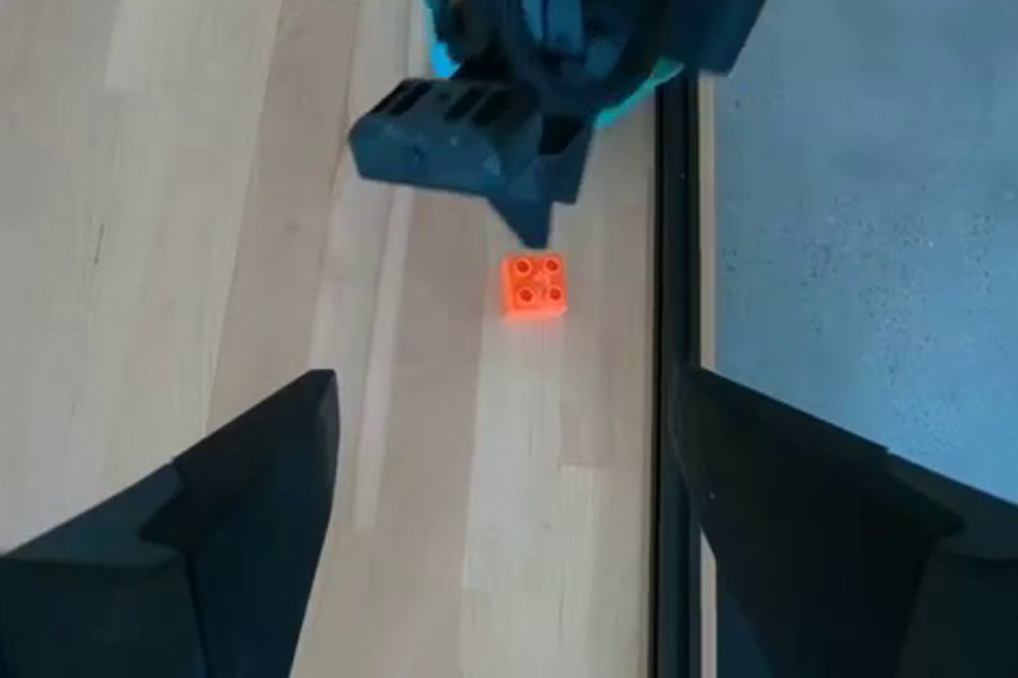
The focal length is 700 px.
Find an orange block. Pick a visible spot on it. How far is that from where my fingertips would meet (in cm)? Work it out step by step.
Where the fingertips would meet: pixel (512, 408), depth: about 10.9 cm
Orange block: pixel (530, 271), depth: about 38.9 cm
Ahead = object depth - fingertip depth = 38.9 - 10.9 = 28.0 cm
Right of the fingertips: about 3.7 cm
Down from the fingertips: about -2.9 cm
Straight-line distance = sqrt(ahead^2 + right^2 + down^2) = sqrt(28.0^2 + 3.7^2 + (-2.9)^2) = 28.4 cm
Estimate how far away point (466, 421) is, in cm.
38.5
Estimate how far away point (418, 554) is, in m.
0.365
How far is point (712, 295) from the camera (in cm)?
40.9
